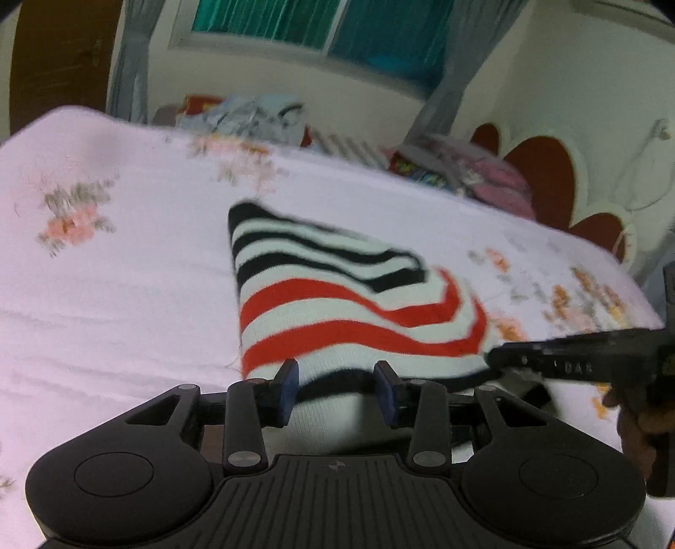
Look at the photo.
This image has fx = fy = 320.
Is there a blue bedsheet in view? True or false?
false
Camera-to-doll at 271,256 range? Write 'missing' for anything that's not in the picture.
missing
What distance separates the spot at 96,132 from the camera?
12.8 inches
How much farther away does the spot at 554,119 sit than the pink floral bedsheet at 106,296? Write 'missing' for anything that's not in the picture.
43.6 inches
